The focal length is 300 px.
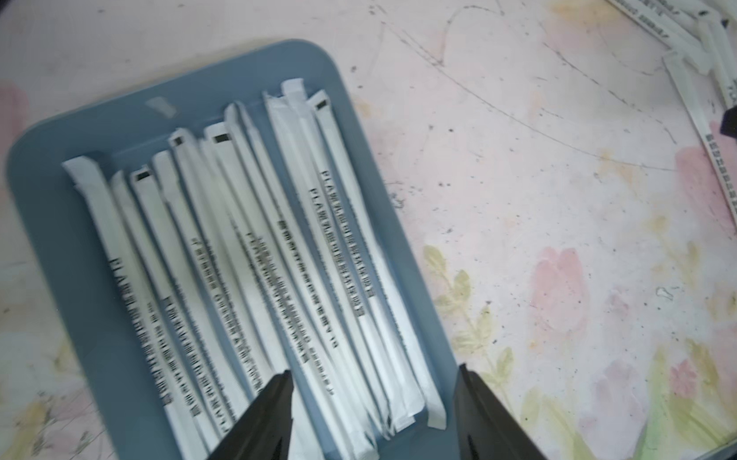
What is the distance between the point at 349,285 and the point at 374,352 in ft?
0.15

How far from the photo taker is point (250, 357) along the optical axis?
199 mm

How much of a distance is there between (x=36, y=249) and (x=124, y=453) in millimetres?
104

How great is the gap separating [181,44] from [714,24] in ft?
1.52

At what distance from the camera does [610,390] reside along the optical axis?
0.789ft

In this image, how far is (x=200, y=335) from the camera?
197mm

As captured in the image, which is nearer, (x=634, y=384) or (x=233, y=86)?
(x=233, y=86)

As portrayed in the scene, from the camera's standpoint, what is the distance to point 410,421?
0.21 metres

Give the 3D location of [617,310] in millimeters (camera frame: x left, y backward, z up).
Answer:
(-208, -244, -62)

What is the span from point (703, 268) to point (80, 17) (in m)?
0.52

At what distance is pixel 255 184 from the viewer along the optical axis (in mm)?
205

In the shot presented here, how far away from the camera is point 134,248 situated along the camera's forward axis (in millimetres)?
196

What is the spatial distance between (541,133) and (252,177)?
0.23 m

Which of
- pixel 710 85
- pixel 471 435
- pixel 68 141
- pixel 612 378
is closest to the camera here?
pixel 471 435

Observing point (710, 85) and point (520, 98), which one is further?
point (710, 85)

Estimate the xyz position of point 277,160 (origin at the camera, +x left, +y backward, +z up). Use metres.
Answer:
(0.064, -0.209, 0.046)

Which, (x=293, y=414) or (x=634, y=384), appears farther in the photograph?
(x=634, y=384)

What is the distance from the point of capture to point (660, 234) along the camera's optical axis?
250 mm

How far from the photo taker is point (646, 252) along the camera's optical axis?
24.9 centimetres

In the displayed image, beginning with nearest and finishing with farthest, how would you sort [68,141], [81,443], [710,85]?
[68,141] → [81,443] → [710,85]

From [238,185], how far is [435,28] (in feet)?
0.63

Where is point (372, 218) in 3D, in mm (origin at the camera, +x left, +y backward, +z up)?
(-3, -218, 8)

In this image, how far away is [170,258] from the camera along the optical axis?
0.20 metres
